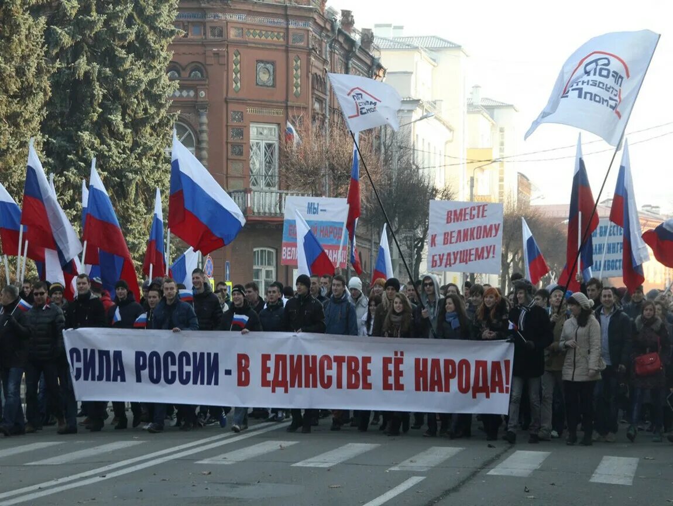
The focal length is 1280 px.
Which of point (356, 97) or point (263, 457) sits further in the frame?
point (356, 97)

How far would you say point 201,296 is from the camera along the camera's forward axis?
16.5m

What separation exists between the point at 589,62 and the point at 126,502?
9325 mm

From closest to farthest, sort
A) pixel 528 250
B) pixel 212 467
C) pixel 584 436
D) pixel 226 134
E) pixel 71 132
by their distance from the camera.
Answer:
1. pixel 212 467
2. pixel 584 436
3. pixel 528 250
4. pixel 71 132
5. pixel 226 134

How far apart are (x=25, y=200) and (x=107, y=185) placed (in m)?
19.6

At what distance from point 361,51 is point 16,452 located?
46445 millimetres

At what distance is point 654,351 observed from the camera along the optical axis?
52.6 ft

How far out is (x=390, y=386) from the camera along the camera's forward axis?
50.7 ft

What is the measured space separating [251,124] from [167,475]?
3664cm

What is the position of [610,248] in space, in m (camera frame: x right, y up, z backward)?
(5.32, 0.10, -24.86)

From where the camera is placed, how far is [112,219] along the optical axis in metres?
18.5

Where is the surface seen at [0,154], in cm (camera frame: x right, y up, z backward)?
(-837, 245, -3181)

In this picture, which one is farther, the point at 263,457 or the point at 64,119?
the point at 64,119

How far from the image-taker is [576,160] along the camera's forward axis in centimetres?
2050

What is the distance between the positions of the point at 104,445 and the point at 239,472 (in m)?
2.76

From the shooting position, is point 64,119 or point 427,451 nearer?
point 427,451

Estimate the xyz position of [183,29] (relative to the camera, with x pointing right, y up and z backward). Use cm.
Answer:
(-560, 816, -4675)

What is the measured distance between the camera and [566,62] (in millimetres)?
17016

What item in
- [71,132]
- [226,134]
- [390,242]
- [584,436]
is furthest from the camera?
[390,242]

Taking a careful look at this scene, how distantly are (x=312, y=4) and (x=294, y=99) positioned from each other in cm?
385

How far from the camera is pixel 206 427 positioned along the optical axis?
640 inches

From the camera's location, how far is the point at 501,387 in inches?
594

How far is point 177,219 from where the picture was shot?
17.8 metres
